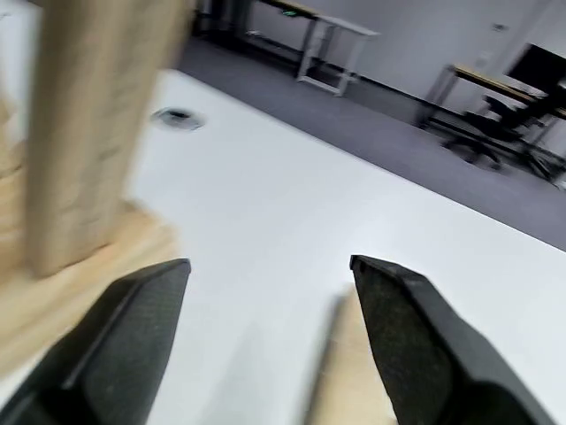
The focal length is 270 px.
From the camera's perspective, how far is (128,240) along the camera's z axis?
0.162 metres

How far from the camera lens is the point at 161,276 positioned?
7.7 cm

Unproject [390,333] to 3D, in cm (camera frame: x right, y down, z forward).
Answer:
(3.0, 2.7, 7.3)

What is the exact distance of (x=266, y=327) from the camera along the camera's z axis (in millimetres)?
172

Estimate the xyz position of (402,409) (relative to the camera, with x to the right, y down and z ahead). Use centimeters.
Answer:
(3.0, 4.4, 6.6)

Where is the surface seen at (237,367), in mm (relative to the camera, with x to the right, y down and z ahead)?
(-24, 75, 150)

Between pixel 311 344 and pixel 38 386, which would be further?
pixel 311 344

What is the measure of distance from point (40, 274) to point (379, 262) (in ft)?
0.530

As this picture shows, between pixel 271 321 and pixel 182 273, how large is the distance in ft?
0.323

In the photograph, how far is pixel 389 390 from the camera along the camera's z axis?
7.2 centimetres

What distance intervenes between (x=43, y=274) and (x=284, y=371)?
13.7 centimetres

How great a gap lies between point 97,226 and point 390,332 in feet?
0.461

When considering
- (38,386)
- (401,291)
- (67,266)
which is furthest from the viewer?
(67,266)

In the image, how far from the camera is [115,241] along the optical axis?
6.23 inches

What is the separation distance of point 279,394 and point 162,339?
9.4 centimetres

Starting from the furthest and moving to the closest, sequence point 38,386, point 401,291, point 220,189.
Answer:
point 220,189, point 401,291, point 38,386

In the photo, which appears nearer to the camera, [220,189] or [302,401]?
[302,401]

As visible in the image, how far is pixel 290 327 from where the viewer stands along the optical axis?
6.93 inches

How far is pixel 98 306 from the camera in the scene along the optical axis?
0.063 m

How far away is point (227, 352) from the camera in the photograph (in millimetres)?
155

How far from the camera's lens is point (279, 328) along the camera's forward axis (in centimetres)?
17.4

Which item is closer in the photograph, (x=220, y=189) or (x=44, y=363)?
(x=44, y=363)
